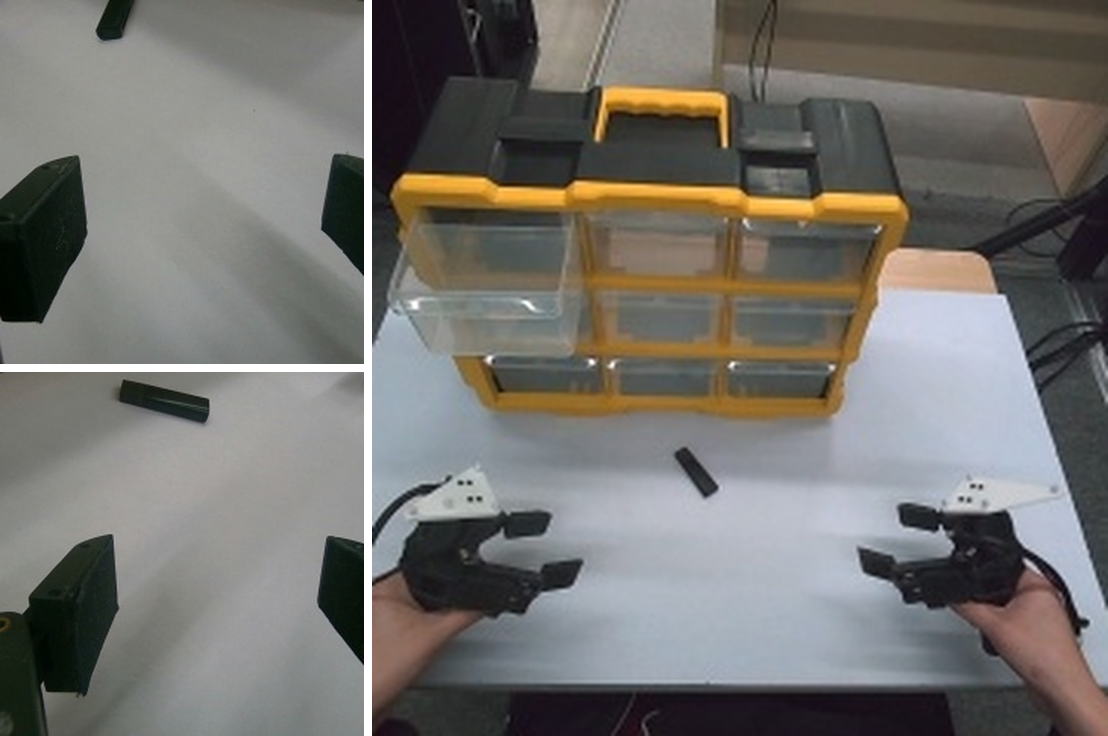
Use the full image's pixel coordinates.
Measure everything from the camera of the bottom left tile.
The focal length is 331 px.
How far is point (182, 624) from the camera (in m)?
0.151
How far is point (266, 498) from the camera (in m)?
0.210
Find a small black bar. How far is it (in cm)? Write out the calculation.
Pixel: (164, 399)
Opposite edges: (120, 389), (208, 411)
Span in pixels = sqrt((208 - 120)^2 + (411 - 389)^2) = 91 px
True span ≈ 6.1 cm
Depth = focal length * true span / span in pixels = 331 * 6.1 / 91 = 22.2 cm
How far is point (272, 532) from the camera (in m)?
0.196
